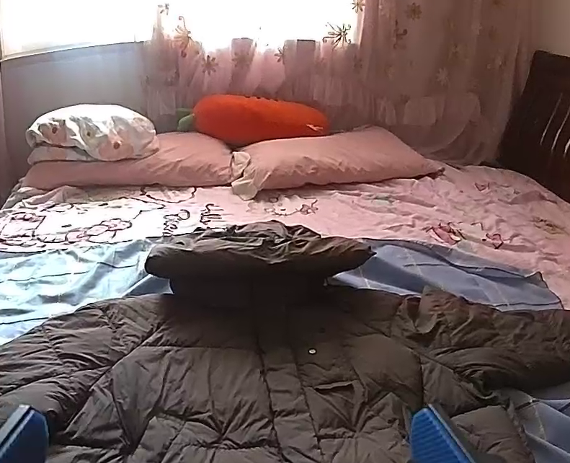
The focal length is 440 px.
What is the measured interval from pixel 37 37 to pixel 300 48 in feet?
3.435

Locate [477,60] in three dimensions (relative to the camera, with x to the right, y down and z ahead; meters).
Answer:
(0.850, -0.755, 1.705)

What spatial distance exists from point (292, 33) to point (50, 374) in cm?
147.8

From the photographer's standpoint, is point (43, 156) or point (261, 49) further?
point (261, 49)

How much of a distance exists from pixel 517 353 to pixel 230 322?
18.55 inches

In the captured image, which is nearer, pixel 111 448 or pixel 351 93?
pixel 111 448

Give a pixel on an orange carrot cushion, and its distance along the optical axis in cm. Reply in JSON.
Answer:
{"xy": [259, 117], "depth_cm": 154.2}

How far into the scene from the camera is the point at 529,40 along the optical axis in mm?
1684

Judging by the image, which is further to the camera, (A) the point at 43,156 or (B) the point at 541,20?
(B) the point at 541,20

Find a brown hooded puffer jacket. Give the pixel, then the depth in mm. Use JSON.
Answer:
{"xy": [248, 438], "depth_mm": 498}

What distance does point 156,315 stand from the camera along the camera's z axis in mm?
680

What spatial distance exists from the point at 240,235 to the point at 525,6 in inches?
70.68

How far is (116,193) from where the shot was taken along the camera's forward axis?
125.3 cm

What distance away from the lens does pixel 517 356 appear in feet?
1.999

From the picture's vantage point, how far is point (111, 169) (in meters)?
1.280

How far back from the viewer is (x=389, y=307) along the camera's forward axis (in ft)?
2.434

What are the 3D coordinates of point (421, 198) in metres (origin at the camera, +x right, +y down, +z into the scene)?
(0.415, -0.106, 1.303)

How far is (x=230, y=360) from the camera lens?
61.3 cm

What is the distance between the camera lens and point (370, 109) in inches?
67.75
